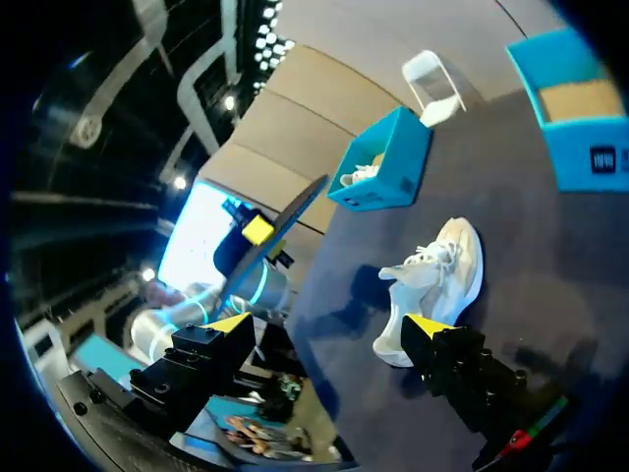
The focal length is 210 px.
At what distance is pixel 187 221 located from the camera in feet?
5.282

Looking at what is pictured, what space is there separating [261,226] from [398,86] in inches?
78.94

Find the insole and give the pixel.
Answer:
[286,221]

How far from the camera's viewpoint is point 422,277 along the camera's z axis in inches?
10.45

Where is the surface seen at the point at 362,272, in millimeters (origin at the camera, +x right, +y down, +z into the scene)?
(105, 98, 637)

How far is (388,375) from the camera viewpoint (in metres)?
0.362

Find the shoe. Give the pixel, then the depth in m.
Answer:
(432, 279), 0.271 m

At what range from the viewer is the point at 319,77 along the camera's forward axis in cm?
203.2

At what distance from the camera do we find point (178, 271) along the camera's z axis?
1.568 metres

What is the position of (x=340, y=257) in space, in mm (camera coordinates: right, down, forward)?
(47, 61, 815)

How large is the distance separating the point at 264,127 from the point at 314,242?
1520 millimetres

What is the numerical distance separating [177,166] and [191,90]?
6.746 feet

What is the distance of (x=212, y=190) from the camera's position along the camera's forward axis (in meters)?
1.712

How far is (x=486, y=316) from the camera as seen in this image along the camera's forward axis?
0.249m

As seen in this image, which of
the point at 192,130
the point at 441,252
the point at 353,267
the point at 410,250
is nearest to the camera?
the point at 441,252

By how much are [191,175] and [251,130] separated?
349.7cm

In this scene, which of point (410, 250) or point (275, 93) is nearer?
point (410, 250)

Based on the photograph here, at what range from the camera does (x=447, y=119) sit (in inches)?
20.22

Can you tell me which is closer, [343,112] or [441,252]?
[441,252]
